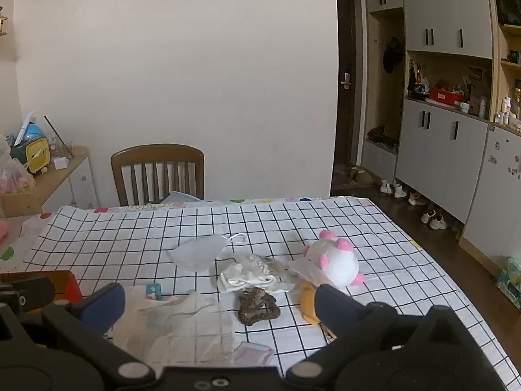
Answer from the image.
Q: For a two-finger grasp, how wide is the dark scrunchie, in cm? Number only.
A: 6.7
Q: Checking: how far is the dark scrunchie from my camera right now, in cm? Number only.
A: 44.3
